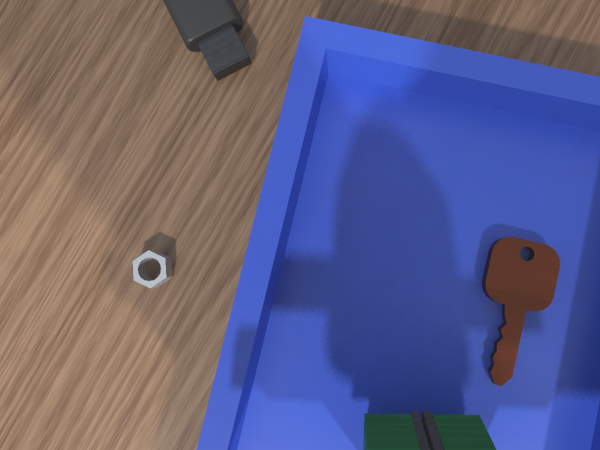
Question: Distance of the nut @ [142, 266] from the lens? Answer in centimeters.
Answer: It's about 14 centimeters away.

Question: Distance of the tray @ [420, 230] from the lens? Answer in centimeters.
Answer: It's about 13 centimeters away.

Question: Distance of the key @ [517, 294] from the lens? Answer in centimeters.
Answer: It's about 12 centimeters away.

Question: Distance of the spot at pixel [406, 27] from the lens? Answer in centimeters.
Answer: It's about 14 centimeters away.

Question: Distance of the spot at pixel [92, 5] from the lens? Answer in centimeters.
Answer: It's about 15 centimeters away.

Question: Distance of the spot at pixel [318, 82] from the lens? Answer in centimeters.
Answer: It's about 12 centimeters away.

